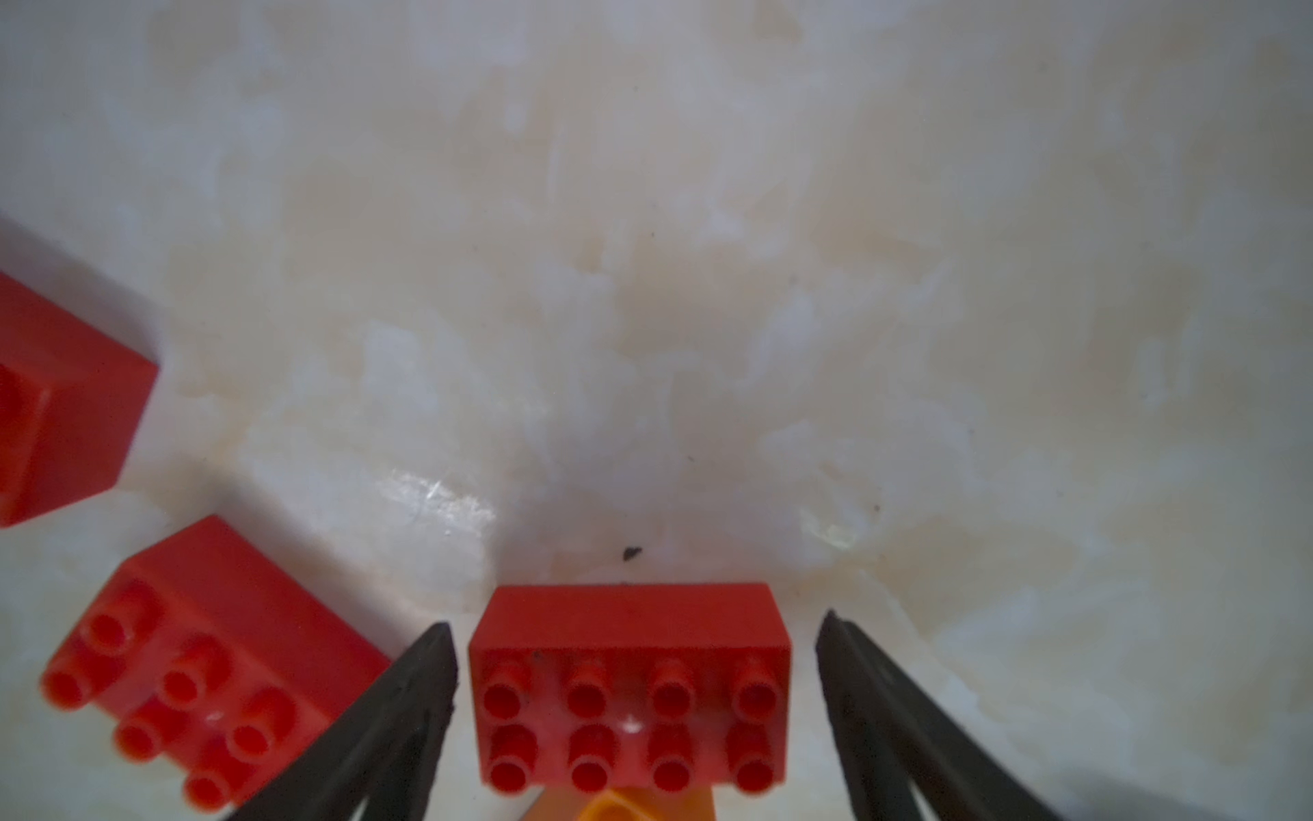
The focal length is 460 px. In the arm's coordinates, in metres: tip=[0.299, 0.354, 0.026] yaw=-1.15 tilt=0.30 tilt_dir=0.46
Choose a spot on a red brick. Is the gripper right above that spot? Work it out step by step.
Red brick: at (630, 683)
Where the gripper would land: (645, 660)
Error right in the image ≈ -0.002 m
Error up in the image ≈ 0.000 m
Image right, in the arm's axes = (cos(yaw), sin(yaw)) = (cos(-1.15), sin(-1.15)) = (0.408, -0.913)
Image up, in the arm's axes = (-sin(yaw), cos(yaw)) = (0.913, 0.408)
Move = error right × image right + error up × image up = -0.002 × (0.408, -0.913) + 0.000 × (0.913, 0.408) = (-0.001, 0.002) m
New position = tip + move = (0.299, 0.354) + (-0.001, 0.002) = (0.298, 0.356) m
Length of the move = √((-0.001)² + 0.002²) = 0.002 m
Lined up (within 0.02 m)? 0.002 < 0.02, so yes
